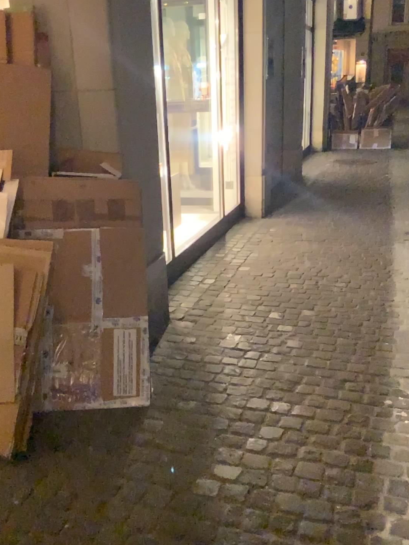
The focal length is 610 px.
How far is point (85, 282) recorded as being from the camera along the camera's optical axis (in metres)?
2.70

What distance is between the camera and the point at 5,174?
8.67 ft

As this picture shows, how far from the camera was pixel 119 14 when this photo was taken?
281 cm

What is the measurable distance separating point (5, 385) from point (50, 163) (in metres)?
1.12

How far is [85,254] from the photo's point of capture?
2701 mm

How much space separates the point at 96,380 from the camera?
2.68m

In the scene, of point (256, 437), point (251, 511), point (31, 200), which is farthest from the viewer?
point (31, 200)

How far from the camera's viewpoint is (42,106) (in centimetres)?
280

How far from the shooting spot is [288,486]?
7.00ft

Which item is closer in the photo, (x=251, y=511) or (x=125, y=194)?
(x=251, y=511)

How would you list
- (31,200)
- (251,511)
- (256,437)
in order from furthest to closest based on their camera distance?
(31,200) > (256,437) > (251,511)

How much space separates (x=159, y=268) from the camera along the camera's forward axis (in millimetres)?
3492

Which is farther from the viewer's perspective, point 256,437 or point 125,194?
point 125,194

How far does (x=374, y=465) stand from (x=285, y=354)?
1011 mm

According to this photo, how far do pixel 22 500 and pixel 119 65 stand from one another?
194 centimetres

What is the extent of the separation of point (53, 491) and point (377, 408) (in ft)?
4.60

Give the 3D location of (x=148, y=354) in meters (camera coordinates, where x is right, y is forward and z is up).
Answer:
(-0.29, 3.13, -0.43)

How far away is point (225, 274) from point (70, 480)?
258 cm

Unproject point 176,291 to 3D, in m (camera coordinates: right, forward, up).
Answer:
(-0.19, 4.22, -0.14)

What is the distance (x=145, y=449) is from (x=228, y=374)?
28.7 inches

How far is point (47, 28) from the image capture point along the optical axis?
9.23 ft

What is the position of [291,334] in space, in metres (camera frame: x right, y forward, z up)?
(0.49, 3.44, -0.35)
